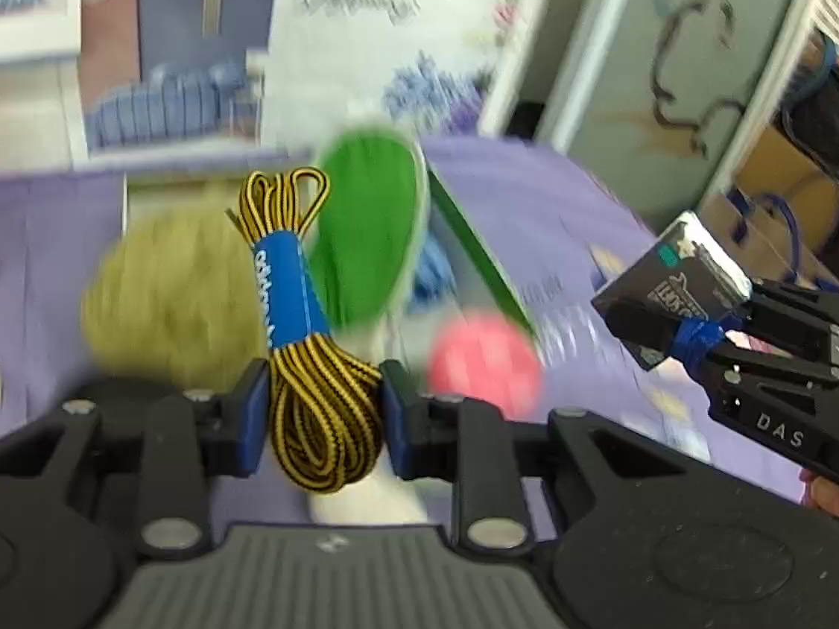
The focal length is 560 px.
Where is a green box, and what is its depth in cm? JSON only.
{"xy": [477, 256], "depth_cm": 44.8}
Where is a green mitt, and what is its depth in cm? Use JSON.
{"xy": [372, 234], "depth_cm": 37.3}
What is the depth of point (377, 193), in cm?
38.3
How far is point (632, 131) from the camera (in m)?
0.869
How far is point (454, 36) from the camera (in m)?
0.576
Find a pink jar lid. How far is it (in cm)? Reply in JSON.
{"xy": [484, 368], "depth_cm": 27.7}
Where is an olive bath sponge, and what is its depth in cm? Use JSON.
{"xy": [171, 301], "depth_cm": 27.1}
